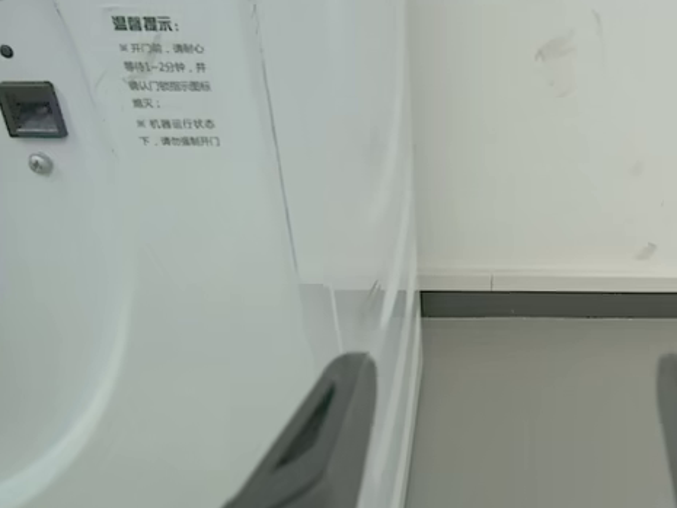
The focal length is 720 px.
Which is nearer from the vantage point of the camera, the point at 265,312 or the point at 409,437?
the point at 265,312

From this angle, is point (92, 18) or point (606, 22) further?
point (606, 22)

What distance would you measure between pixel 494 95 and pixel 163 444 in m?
0.63

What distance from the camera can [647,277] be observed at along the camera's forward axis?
912mm

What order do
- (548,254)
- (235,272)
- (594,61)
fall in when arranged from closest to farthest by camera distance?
1. (235,272)
2. (594,61)
3. (548,254)

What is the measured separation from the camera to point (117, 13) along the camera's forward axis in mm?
279

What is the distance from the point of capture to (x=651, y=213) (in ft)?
2.90

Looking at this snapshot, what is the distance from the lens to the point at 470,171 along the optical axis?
0.92m

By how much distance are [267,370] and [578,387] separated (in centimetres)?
61.0

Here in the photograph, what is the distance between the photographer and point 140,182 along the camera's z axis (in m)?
0.31

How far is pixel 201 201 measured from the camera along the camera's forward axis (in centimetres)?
30.9

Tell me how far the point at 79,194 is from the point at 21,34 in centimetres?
6.5

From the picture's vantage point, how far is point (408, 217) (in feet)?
2.56

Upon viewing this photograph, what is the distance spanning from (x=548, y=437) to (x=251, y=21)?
641mm

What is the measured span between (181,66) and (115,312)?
0.411 feet

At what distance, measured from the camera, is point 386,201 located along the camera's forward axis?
58.8 cm

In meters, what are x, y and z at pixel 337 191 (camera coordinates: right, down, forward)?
(0.000, -0.030, 0.365)

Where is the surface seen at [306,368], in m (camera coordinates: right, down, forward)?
(-0.015, 0.053, 0.343)

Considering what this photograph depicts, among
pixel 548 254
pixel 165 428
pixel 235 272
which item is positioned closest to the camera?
pixel 235 272

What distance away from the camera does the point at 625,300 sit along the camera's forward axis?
0.95 metres

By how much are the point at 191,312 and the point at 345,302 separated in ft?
0.26

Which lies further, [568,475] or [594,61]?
[594,61]

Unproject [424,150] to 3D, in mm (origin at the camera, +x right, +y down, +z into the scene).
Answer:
(108, -130, 921)
